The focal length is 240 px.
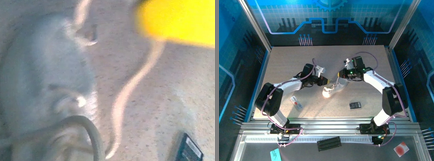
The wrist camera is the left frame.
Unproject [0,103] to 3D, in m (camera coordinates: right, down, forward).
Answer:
(-0.087, 0.018, 0.193)

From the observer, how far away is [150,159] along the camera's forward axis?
0.286m

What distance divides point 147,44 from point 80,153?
0.874 feet

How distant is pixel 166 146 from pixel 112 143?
0.096 m

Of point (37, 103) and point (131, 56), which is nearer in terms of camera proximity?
point (37, 103)

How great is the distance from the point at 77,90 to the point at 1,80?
0.210 feet

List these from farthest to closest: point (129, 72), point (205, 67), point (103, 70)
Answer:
point (205, 67) > point (129, 72) > point (103, 70)

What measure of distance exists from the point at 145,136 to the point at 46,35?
168 millimetres

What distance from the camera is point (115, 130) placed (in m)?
0.266

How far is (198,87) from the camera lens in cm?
44.0

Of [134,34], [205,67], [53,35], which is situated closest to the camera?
[53,35]

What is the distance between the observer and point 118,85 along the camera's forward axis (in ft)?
0.980

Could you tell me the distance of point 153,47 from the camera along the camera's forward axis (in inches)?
15.26

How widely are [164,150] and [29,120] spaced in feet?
0.663

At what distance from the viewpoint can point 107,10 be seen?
0.343 m

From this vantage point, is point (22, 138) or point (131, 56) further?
point (131, 56)

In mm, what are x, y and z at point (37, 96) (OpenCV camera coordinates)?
(-51, 12, 174)

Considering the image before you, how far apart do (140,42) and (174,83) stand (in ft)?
0.282

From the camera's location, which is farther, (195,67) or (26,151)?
(195,67)

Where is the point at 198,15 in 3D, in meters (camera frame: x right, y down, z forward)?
(0.037, -0.026, 0.105)

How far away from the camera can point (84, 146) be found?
0.150m

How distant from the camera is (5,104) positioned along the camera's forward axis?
185 millimetres

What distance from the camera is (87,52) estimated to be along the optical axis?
0.933ft
